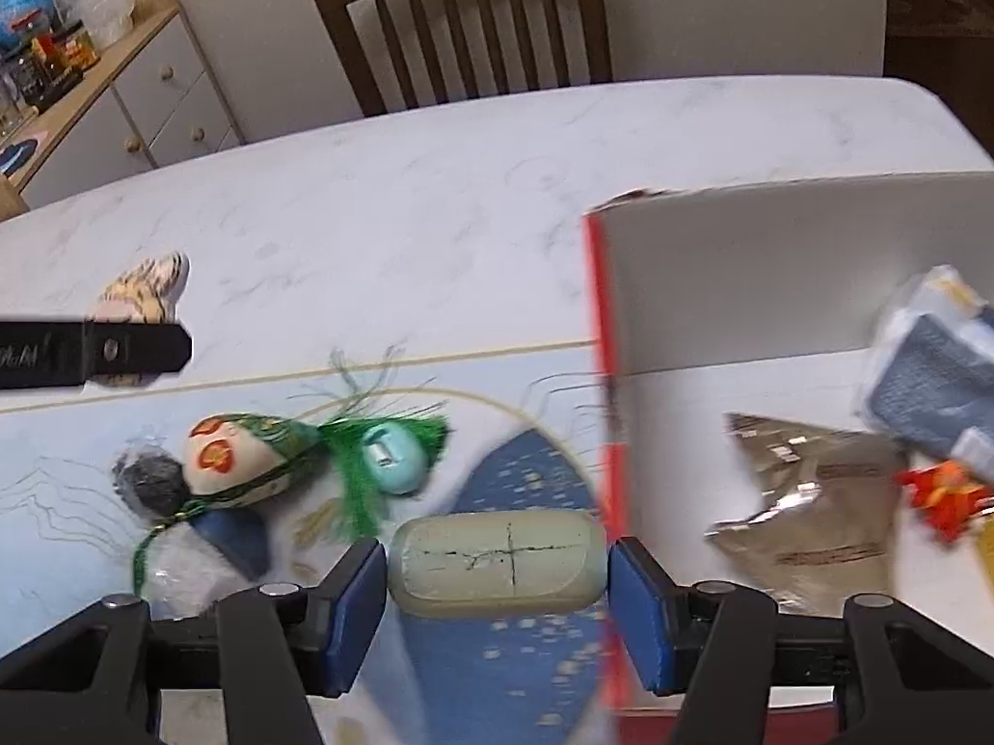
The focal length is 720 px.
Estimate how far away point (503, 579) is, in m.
0.141
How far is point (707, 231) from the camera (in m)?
0.307
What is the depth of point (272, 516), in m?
0.373
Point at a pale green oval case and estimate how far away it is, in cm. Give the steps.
Pixel: (499, 567)
Opposite edges: (494, 511), (500, 617)
Size in the image = √((500 - 494)² + (617 - 511)²) = 106 px
True size ≈ 2.2 cm
Depth = focal length · true size / size in the image = 720 · 2.2 / 106 = 14.9 cm
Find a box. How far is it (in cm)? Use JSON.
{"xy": [605, 338], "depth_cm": 25.6}
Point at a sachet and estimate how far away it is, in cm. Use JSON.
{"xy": [244, 454], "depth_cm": 35.2}
